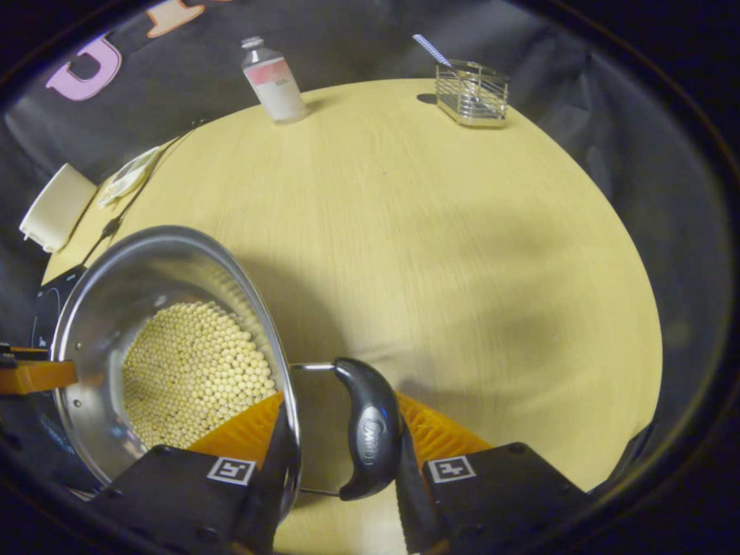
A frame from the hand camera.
distance from camera to the point at <472, 226> in mm? Answer in a sentence. -> Its depth is about 207 millimetres.
What's the distance to the point at <478, 220> from the camera position in mm? Tell me briefly. -> Approximately 209 millimetres.
So which is further, the point at <461, 384> or the point at <489, 171>? Answer in a sentence. -> It's the point at <489, 171>.
Give me the range from the camera to the point at <561, 324>. Measure in mm. Answer in a sentence. -> The camera is 159 millimetres from the point at <561, 324>.
Let me know whether the point at <153, 295> is farther from the camera than 100 millimetres. Answer yes or no. -> Yes
what depth is the point at <248, 161> at
Measure in mm. Tell me briefly. -> 291 millimetres or so.
What's the straight distance from the point at <561, 324> over to the point at <153, 295> in mm? Tell me briefly. -> Somewhere around 341 millimetres.
